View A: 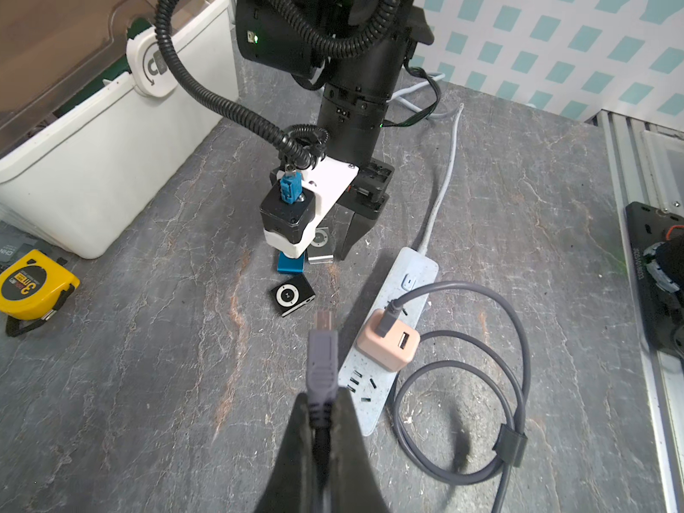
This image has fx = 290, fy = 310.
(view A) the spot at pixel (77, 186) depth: 233 millimetres.
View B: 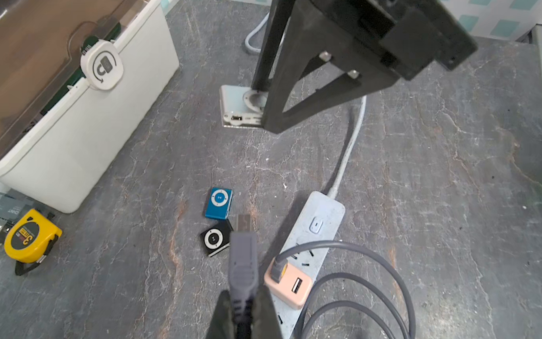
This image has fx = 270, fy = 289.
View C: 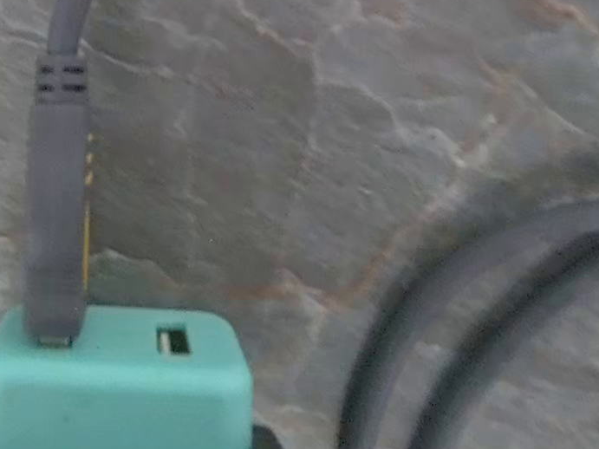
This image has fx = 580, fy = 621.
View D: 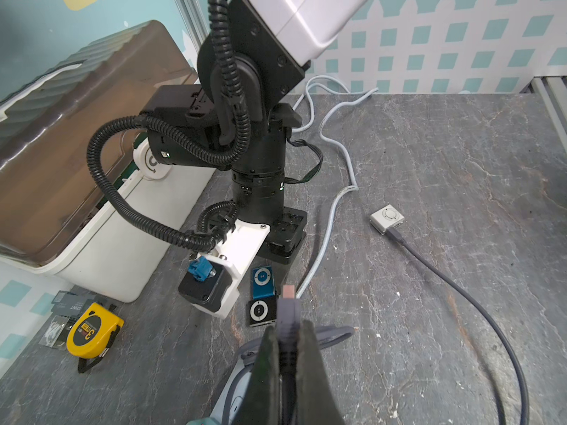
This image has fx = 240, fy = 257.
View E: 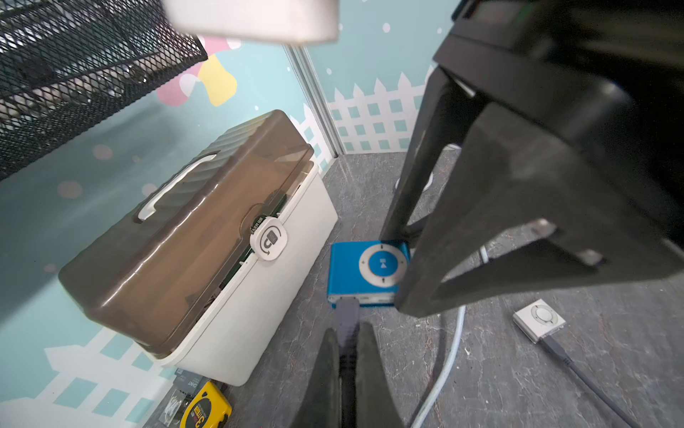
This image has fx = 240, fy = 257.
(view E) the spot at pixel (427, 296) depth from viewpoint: 92 millimetres.
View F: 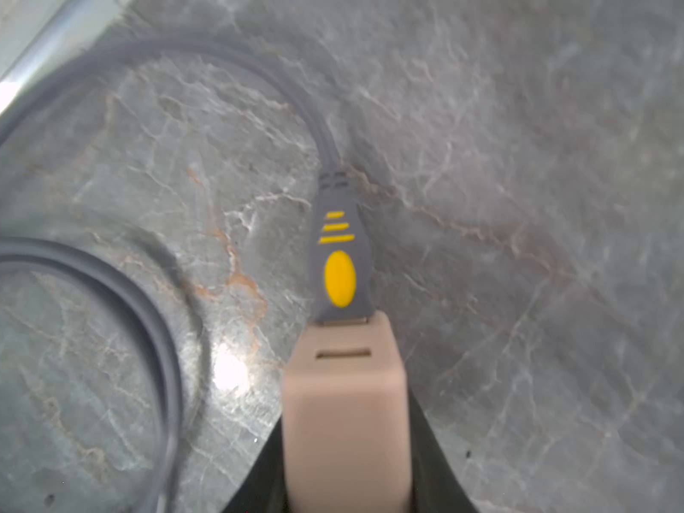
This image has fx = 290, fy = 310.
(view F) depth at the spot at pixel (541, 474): 96 millimetres.
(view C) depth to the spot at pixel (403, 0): 107 millimetres.
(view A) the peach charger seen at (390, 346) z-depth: 220 millimetres.
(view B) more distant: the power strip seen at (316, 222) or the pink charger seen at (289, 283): The power strip.
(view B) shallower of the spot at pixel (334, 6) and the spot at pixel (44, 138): The spot at pixel (334, 6).
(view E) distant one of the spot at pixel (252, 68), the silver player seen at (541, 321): The spot at pixel (252, 68).
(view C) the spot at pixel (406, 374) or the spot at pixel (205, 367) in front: The spot at pixel (205, 367).
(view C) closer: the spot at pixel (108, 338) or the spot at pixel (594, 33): The spot at pixel (108, 338).
